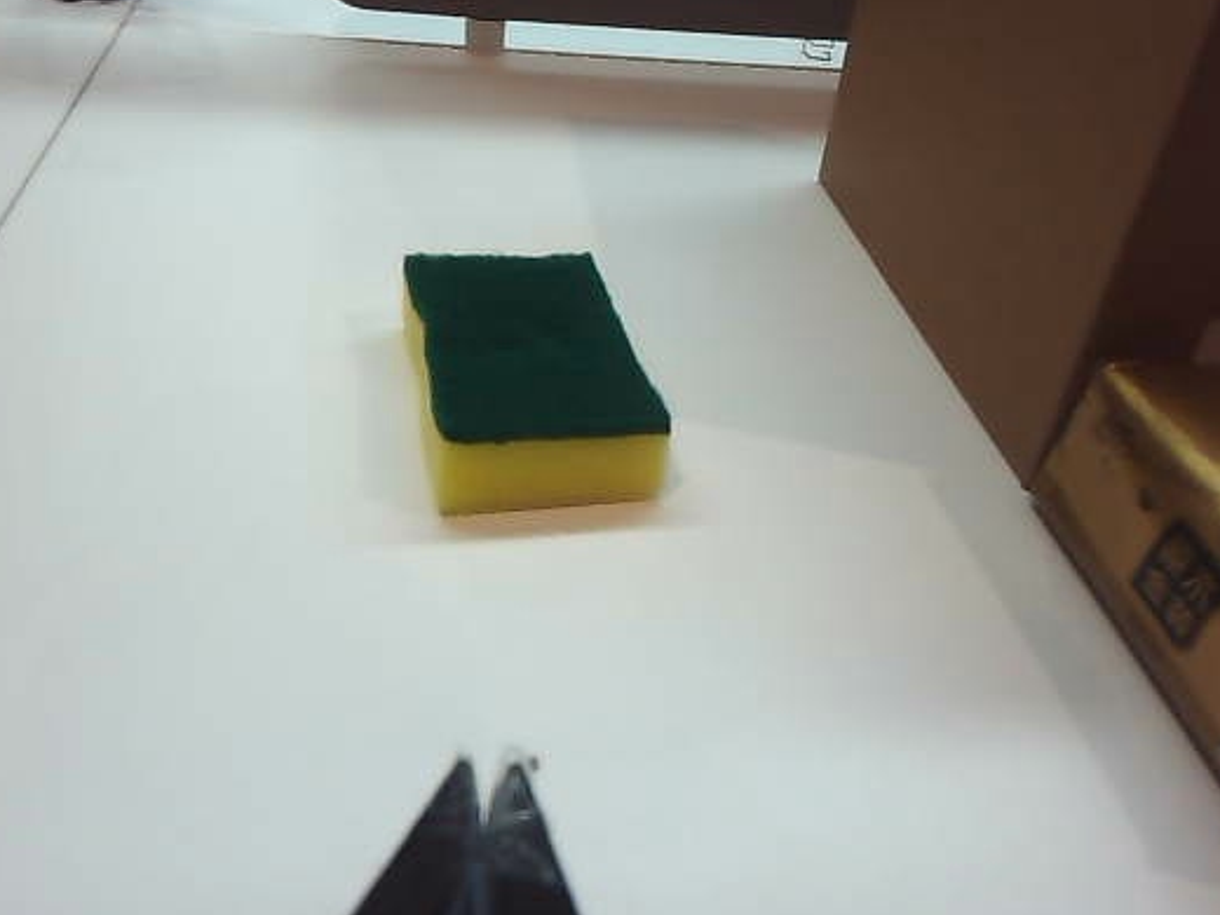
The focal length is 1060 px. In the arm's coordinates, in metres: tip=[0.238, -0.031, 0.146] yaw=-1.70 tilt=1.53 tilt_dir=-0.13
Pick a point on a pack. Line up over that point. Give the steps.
Pack: at (1216, 590)
Spot straight below the gripper: below the image
Error right in the image ≈ 0.169 m
Error up in the image ≈ 0.140 m
Image right, in the arm's axes = (cos(yaw), sin(yaw)) = (cos(-1.70), sin(-1.70)) = (-0.129, -0.992)
Image up, in the arm's axes = (-sin(yaw), cos(yaw)) = (0.992, -0.129)
Move = error right × image right + error up × image up = 0.169 × (-0.129, -0.992) + 0.140 × (0.992, -0.129) = (0.117, -0.186) m
New position = tip + move = (0.238, -0.031) + (0.117, -0.186) = (0.355, -0.217) m
Length of the move = √(0.117² + (-0.186)²) = 0.220 m
Already lined up (within 0.02 m)? 0.220 ≥ 0.02, so no
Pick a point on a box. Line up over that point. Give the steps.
Box: at (1040, 120)
Spot straight below the gripper: below the image
Error right in the image ≈ 0.150 m
Error up in the image ≈ 0.273 m
Image right, in the arm's axes = (cos(yaw), sin(yaw)) = (cos(-1.70), sin(-1.70)) = (-0.129, -0.992)
Image up, in the arm's axes = (-sin(yaw), cos(yaw)) = (0.992, -0.129)
Move = error right × image right + error up × image up = 0.150 × (-0.129, -0.992) + 0.273 × (0.992, -0.129) = (0.251, -0.184) m
New position = tip + move = (0.238, -0.031) + (0.251, -0.184) = (0.489, -0.215) m
Length of the move = √(0.251² + (-0.184)²) = 0.311 m
Already lined up (within 0.02 m)? 0.311 ≥ 0.02, so no
